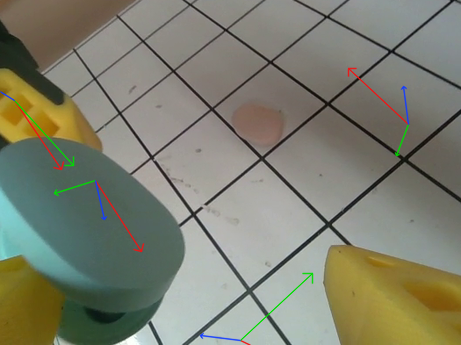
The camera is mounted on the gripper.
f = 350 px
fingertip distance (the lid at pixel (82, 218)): 32 mm.
